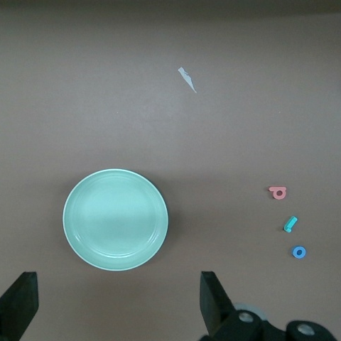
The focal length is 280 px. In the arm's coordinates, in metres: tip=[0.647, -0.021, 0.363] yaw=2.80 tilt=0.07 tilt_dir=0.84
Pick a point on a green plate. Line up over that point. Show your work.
Green plate: at (115, 219)
Spot straight below the gripper: (136, 178)
Offset right in the image ≈ -0.044 m
Offset up in the image ≈ -0.083 m
Image right, in the arm's axes = (cos(yaw), sin(yaw)) = (cos(2.80), sin(2.80)) = (-0.942, 0.335)
Image up, in the arm's axes = (-sin(yaw), cos(yaw)) = (-0.335, -0.942)
Move = offset right × image right + offset up × image up = -0.044 × (-0.942, 0.335) + (-0.083) × (-0.335, -0.942) = (0.069, 0.063) m
Target = tip + move = (0.647, -0.021) + (0.069, 0.063) = (0.716, 0.042) m
Length of the move = √(0.069² + 0.063²) = 0.093 m
Already lined up (within 0.02 m)? 0.093 ≥ 0.02, so no
